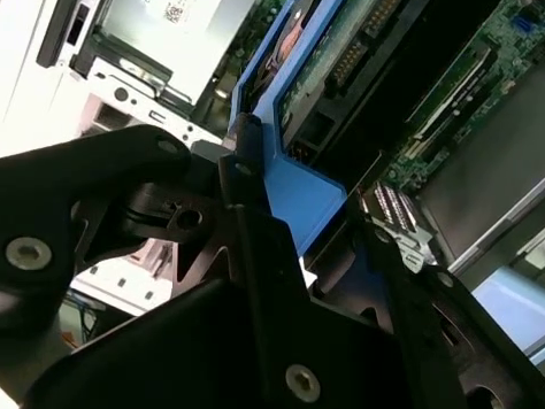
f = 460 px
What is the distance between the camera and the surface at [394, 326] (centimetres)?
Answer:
It's 9.0 cm away.
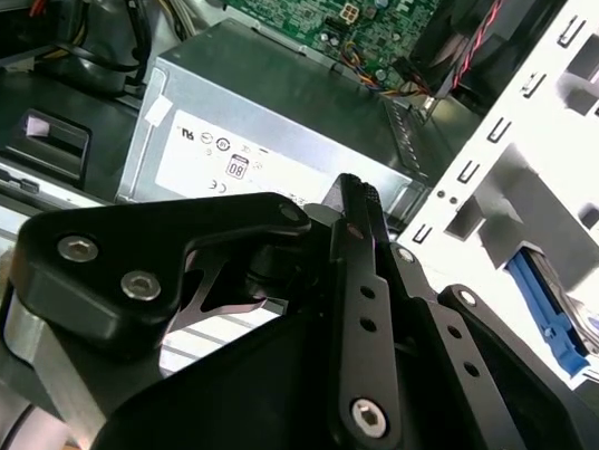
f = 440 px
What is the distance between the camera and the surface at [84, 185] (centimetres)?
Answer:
It's 23.5 cm away.
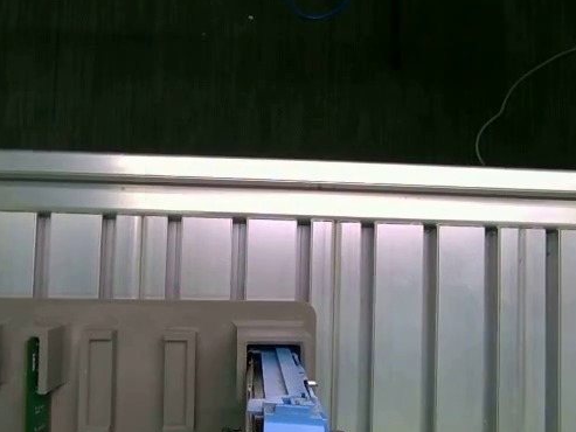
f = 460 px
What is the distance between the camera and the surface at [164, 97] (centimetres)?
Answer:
It's 110.2 cm away.
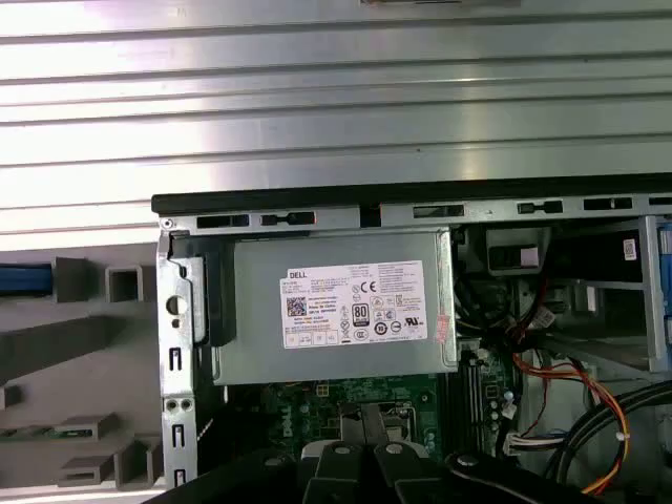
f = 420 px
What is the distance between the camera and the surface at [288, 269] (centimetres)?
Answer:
It's 22.2 cm away.
